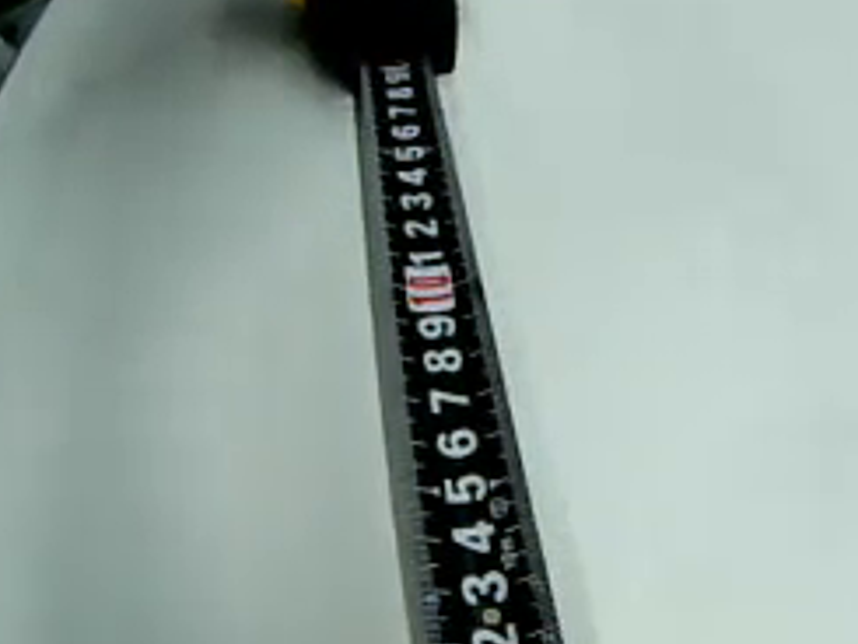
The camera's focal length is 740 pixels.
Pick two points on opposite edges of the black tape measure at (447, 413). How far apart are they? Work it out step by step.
Physical span ≈ 2.4 cm
Edge pixels: (389, 427), (505, 400)
Span in pixels = √((505 - 389)² + (427 - 400)²) = 119 px
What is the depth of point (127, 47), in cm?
27.2
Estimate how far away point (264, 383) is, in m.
0.169
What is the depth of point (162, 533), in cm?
14.8
